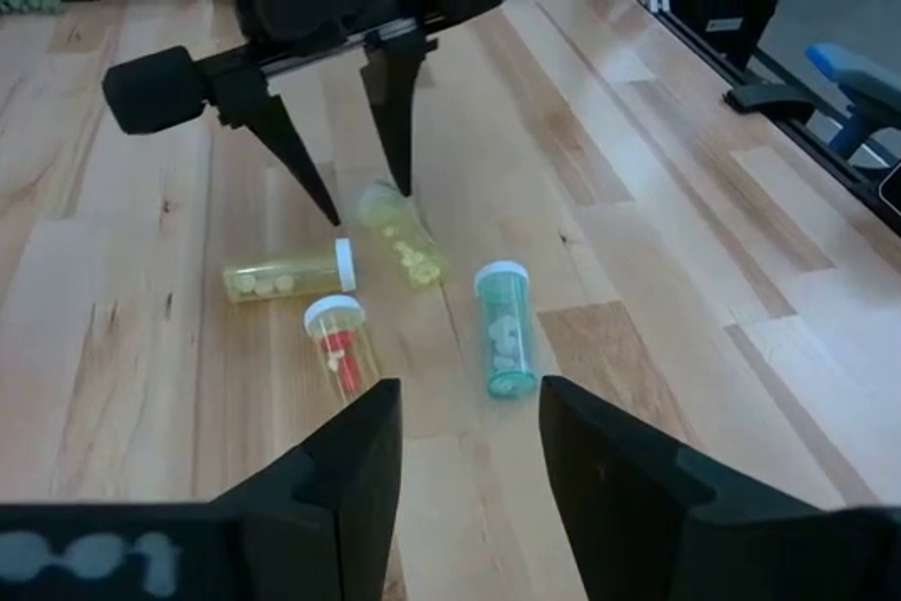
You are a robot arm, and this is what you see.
**Question:** Q: how far are the fingertips from the yellowish bottle near column 312, row 274?
A. 274 mm
B. 423 mm
C. 177 mm
**Answer:** C

**Question:** Are the gripper fingertips closer than 100 mm to the pale teal pill bottle near column 502, row 282?
A. No
B. Yes
**Answer:** A

